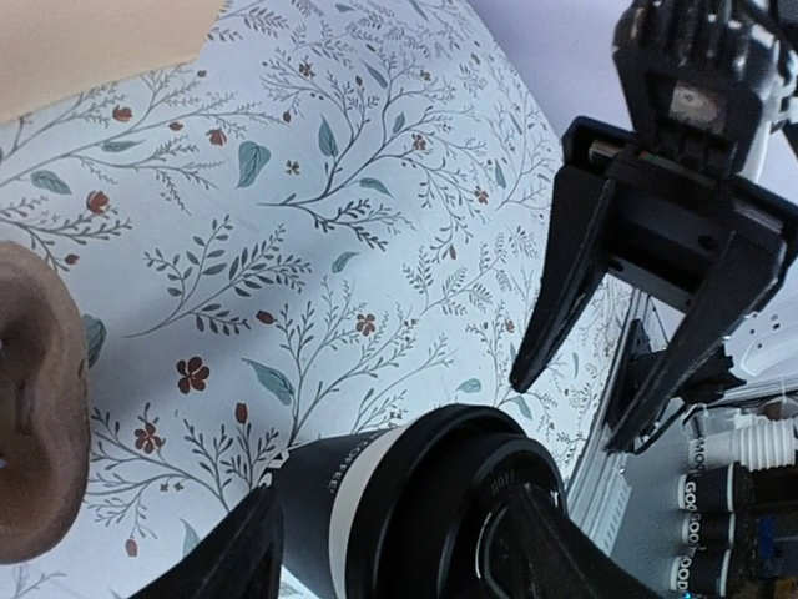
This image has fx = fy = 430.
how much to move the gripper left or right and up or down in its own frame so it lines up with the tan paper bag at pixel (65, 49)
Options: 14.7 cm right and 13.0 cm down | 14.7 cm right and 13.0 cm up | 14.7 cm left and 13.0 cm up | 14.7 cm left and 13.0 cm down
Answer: 14.7 cm left and 13.0 cm up
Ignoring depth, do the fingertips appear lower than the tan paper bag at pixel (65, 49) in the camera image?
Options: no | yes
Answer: yes
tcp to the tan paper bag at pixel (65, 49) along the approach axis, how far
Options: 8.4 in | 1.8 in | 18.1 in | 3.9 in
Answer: 3.9 in
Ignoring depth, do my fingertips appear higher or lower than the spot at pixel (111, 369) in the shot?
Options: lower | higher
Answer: lower
